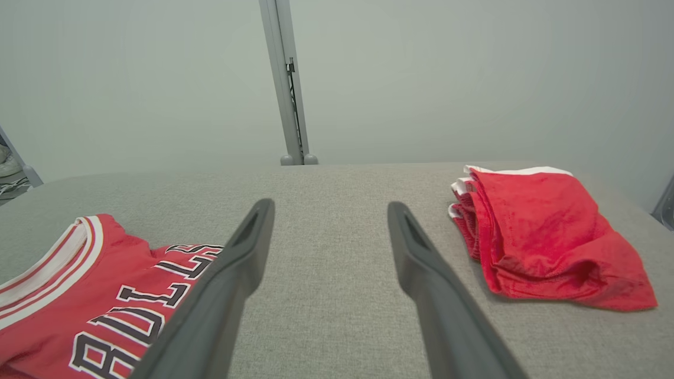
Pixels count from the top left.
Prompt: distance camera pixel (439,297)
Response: 2.8 in.

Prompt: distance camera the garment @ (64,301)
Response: 9.5 in.

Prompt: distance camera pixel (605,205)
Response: 14.5 in.

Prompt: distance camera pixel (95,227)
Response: 12.7 in.

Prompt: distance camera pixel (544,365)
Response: 8.3 in.

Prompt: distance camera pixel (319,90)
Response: 28.8 in.

